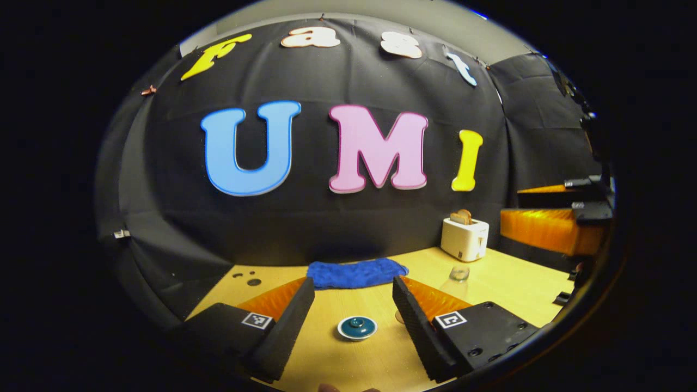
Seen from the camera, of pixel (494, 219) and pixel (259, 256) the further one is pixel (494, 219).
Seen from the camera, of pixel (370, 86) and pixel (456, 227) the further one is pixel (456, 227).
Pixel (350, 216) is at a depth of 0.566 m.
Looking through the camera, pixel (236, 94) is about 0.384 m away.
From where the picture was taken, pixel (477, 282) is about 0.383 m away.
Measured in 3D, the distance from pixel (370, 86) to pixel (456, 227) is 0.670 m.
